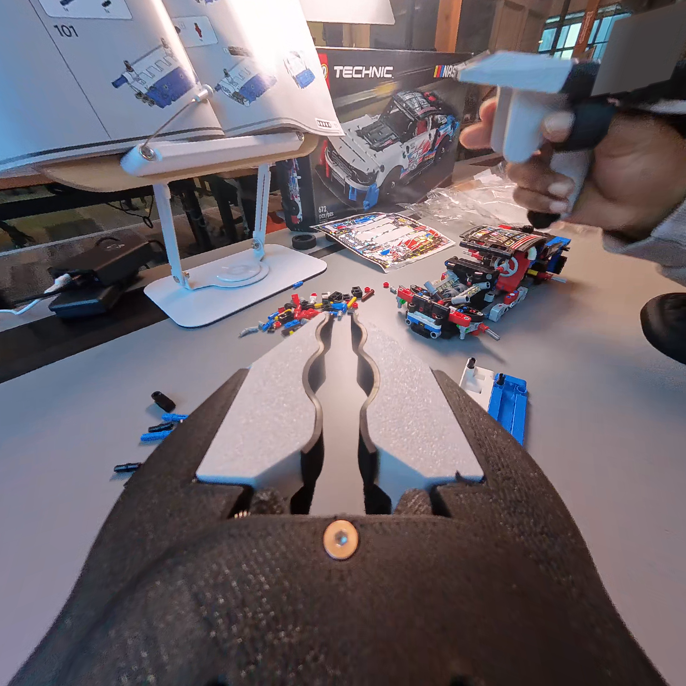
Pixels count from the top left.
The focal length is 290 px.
### What's the range from the camera to the grey table located at (x=607, y=493) in metres? Answer in a sentence.
In camera coordinates, the grey table located at (x=607, y=493) has a depth of 0.173 meters.

### What depth would a depth sensor at the camera report for the black charger located at (x=100, y=274) in metres? Answer in a sentence.
Relative to the camera, the black charger located at (x=100, y=274) sits at a depth of 0.356 meters.

### Does the white-and-blue panel located at (x=501, y=397) appear closer to the camera than the spot at pixel (x=107, y=611) in this picture?
no

### Which is closer to the camera if you compare the sticker sheet located at (x=382, y=237) and the half-built car located at (x=482, y=289)? Answer in a sentence.
Out of the sticker sheet located at (x=382, y=237) and the half-built car located at (x=482, y=289), closest to the camera is the half-built car.

### delta depth the spot at pixel (x=210, y=205) vs the spot at pixel (x=107, y=85) in metres? Answer in a sentence.
With the spot at pixel (x=107, y=85) set to zero depth, the spot at pixel (x=210, y=205) sits at 2.895 meters.

### From the camera's point of view, is the spot at pixel (x=565, y=18) more than 3 meters away?
yes

### Range to the spot at pixel (x=322, y=75) in metres? Answer in a sentence.
The depth at the spot at pixel (x=322, y=75) is 0.425 meters.

### Distance of the white-and-blue panel located at (x=501, y=397) relative to the grey table located at (x=607, y=493) in metres? Answer in a sentence.
The straight-line distance between the grey table located at (x=607, y=493) and the white-and-blue panel located at (x=501, y=397) is 0.080 meters.

